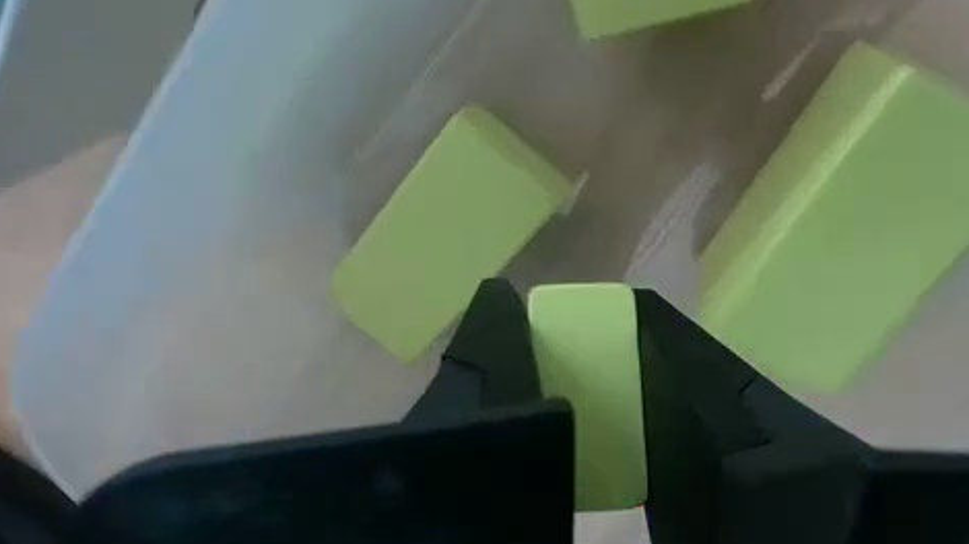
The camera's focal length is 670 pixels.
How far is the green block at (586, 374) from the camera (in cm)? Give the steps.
True span ~ 3.0 cm
Edge pixels: (580, 284), (596, 511)
Apparent span = sqrt((596 - 580)**2 + (511 - 284)**2) = 228 px
Distance = focal length * true span / apparent span = 670 * 3.0 / 228 = 8.8 cm
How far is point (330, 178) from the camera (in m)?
0.173
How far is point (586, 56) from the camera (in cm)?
15.1
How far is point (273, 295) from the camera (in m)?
0.190
